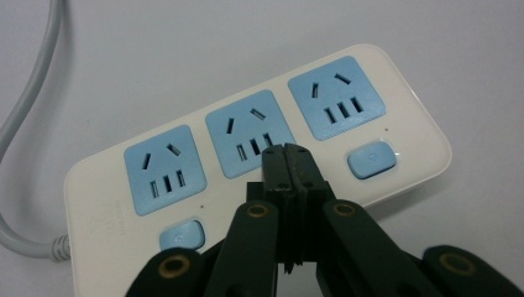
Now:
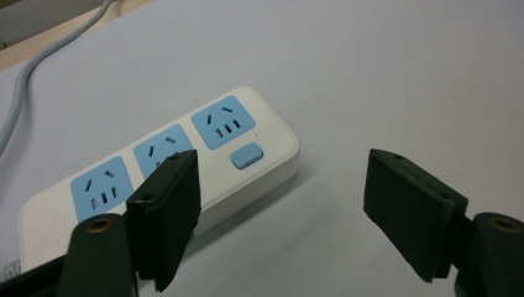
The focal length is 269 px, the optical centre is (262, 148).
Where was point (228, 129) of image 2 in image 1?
[343, 111]
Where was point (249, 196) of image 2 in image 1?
hidden
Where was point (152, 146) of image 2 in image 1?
[231, 118]
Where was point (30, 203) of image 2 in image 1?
[76, 170]
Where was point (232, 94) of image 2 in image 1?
[351, 55]
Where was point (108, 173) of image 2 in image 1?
[171, 148]
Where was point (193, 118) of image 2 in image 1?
[291, 83]
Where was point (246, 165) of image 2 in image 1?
[370, 174]
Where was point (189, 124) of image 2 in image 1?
[285, 92]
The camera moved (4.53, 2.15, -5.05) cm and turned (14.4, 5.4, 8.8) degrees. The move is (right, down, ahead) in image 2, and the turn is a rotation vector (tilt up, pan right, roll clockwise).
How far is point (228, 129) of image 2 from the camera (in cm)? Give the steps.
In image 1: (343, 111)
Lens distortion: small
Corrected for the turn = (343, 111) rotated by (-14.4, -5.4, -8.8) degrees = (314, 169)
Parallax in x = 314 - 228 = 86 px
Pixels from centre = 314 - 262 = 52 px
Depth = (focal length * move right - pixels from centre * move ahead) / parallax = (269 * 4.53 - 52 * (-5.05)) / 86 = (1218.57 - (-262.6)) / 86 = 1481.17 / 86 = 17.2 cm
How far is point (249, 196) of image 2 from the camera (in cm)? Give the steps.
In image 1: hidden, so can't triangulate
Depth by eye ≈ 16.2 cm
